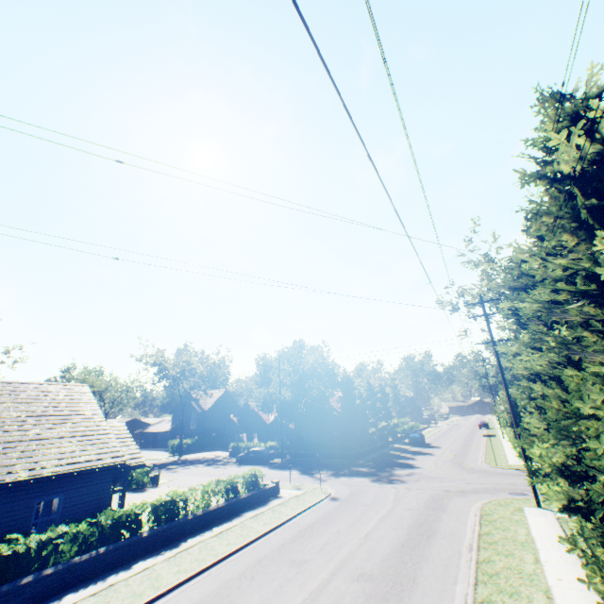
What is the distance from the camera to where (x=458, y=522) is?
14.4 m

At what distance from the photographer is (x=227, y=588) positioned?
32.9ft

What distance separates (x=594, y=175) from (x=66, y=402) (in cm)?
2349

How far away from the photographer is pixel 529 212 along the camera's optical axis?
6.72m

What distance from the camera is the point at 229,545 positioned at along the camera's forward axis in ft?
42.8

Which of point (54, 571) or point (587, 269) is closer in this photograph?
point (587, 269)

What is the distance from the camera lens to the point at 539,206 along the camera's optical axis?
6402mm

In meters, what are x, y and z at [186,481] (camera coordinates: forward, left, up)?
(27.39, 10.49, -16.31)

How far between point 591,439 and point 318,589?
920 cm

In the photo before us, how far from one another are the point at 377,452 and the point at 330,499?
21.1 metres

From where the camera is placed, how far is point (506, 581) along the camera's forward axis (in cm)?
925

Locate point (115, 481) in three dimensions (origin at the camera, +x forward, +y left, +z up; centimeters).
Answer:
(1569, 968, -934)

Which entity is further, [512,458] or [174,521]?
[512,458]

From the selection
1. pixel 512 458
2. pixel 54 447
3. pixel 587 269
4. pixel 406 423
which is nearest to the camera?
pixel 587 269

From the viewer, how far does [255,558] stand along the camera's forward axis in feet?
39.5

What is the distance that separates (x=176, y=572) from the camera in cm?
1106

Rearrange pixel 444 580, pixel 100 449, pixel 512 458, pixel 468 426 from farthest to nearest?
1. pixel 468 426
2. pixel 512 458
3. pixel 100 449
4. pixel 444 580

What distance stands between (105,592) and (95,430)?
27.4 ft

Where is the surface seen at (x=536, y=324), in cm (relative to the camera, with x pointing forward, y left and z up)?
(1127, -875, -83)

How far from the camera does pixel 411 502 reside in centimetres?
1773

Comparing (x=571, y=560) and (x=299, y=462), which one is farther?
(x=299, y=462)

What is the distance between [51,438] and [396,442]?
4579 cm

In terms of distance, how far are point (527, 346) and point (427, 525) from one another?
1002cm
